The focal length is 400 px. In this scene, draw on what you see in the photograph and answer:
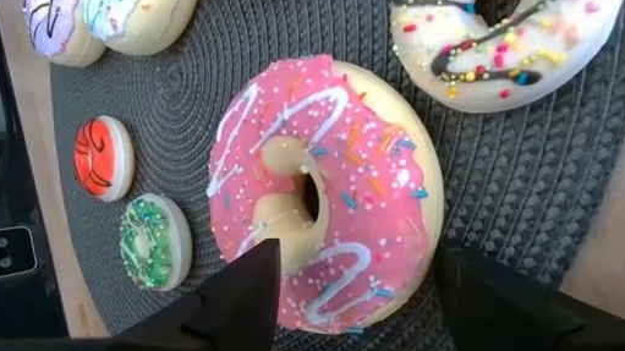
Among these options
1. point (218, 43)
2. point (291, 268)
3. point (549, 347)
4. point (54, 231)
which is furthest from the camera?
point (54, 231)

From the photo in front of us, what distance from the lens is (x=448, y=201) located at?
0.365ft

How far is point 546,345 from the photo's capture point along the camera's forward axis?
5.9 centimetres

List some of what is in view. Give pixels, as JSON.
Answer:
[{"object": "pink donut", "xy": [318, 191]}]

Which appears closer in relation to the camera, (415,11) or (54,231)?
(415,11)

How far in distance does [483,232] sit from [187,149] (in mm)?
145

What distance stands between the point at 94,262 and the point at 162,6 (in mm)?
203

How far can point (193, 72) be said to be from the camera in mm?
191

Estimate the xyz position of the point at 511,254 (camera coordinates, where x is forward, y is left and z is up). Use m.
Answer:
(0.101, -0.052, -0.021)

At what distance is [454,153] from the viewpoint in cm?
10.9

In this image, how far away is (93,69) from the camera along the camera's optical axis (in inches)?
10.68

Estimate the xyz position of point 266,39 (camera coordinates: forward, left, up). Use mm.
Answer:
(157, 18, 53)

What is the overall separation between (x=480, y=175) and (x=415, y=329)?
2.02 inches

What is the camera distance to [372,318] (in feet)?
0.333

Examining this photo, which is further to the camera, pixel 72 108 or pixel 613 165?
pixel 72 108

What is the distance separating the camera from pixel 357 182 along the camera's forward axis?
0.097 meters

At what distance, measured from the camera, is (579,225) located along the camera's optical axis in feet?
0.296

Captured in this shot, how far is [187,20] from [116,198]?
0.379 ft
